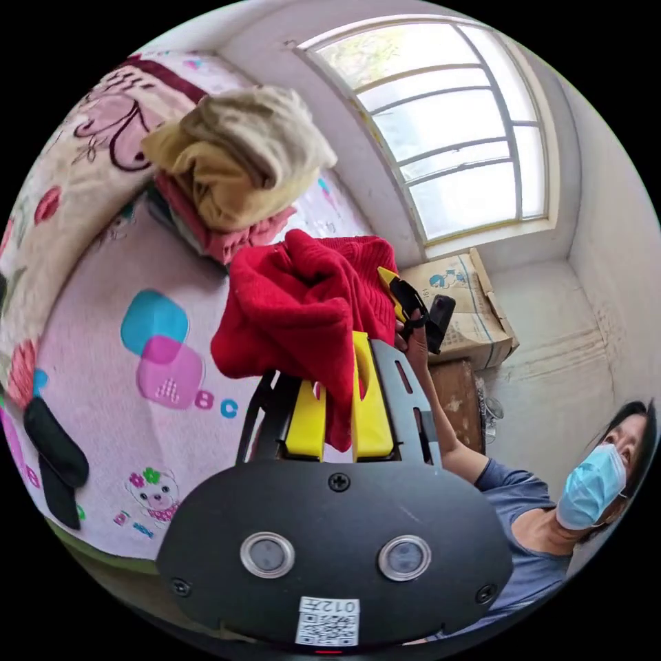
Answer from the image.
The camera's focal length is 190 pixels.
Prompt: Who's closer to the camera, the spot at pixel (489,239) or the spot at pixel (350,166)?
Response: The spot at pixel (350,166).

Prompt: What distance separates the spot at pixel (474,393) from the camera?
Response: ~1.37 m.

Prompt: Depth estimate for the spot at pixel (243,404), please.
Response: ~0.44 m.

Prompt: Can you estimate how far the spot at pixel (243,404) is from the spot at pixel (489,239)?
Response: ~2.86 m.

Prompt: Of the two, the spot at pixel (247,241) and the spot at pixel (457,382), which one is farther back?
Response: The spot at pixel (457,382).

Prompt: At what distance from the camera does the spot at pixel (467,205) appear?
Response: ~1.63 m.

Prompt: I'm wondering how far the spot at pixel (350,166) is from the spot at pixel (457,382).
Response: ~2.17 m.

